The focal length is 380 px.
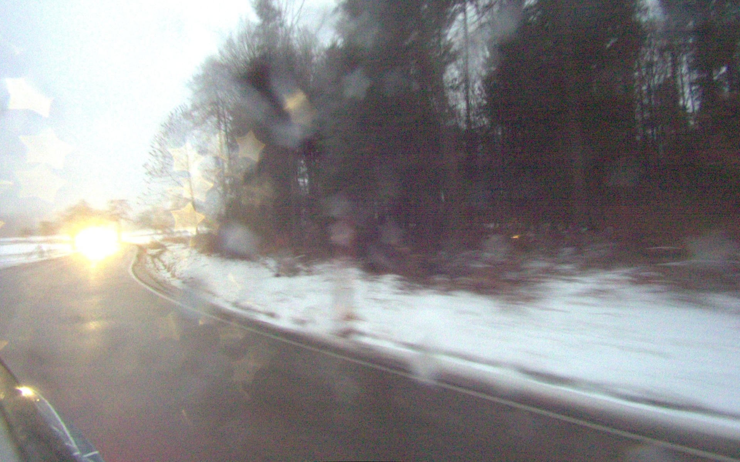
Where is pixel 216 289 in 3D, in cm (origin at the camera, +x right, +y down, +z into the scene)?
(-473, 185, 1229)

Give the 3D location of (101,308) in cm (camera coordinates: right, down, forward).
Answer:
(-586, 170, 857)

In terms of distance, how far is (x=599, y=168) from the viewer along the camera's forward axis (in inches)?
865

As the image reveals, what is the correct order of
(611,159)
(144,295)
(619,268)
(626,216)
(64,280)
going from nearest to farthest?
(144,295) → (619,268) → (626,216) → (64,280) → (611,159)

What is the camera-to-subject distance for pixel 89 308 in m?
8.52

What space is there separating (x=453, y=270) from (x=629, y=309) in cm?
445

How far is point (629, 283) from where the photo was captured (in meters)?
9.01

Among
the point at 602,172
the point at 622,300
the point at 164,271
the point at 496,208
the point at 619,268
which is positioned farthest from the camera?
the point at 602,172

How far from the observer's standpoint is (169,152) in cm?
3282

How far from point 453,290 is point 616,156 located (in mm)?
16850

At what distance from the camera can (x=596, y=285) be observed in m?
9.59

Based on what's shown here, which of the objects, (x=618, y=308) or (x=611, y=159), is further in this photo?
(x=611, y=159)

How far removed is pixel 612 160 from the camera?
2382 cm

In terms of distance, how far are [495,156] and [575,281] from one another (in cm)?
1471

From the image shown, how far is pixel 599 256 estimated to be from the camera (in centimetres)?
1202

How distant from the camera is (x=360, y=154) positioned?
14404 mm

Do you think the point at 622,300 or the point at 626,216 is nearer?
the point at 622,300

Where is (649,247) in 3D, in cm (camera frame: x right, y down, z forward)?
(898, 54, 1210)

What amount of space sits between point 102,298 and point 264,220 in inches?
473

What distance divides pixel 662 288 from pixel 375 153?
9282 mm

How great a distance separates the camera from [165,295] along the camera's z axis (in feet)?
35.6

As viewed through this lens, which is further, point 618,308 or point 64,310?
point 64,310

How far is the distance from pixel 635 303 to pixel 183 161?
35239 millimetres
